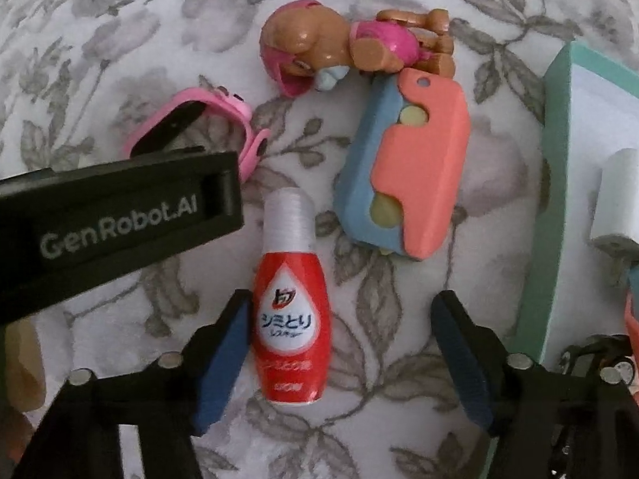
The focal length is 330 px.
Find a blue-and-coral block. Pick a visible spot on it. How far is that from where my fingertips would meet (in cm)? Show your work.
Where the fingertips would meet: pixel (344, 299), depth ~ 12.9 cm
Blue-and-coral block: pixel (400, 167), depth ~ 11.1 cm
Ahead = object depth - fingertip depth = 11.1 - 12.9 = -1.8 cm
Right of the fingertips ~ 1.9 cm
Down from the fingertips ~ -5.0 cm
Straight-line distance = sqrt(ahead**2 + right**2 + down**2) = sqrt((-1.8)**2 + 1.9**2 + (-5.0)**2) = 5.6 cm
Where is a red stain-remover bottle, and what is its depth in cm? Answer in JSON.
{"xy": [289, 313], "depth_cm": 10.1}
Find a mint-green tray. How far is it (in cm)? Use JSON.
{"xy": [552, 150], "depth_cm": 11.6}
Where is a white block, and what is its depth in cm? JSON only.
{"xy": [617, 199], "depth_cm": 10.3}
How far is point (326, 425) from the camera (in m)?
0.111
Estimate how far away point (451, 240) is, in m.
0.125
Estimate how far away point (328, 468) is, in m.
0.106
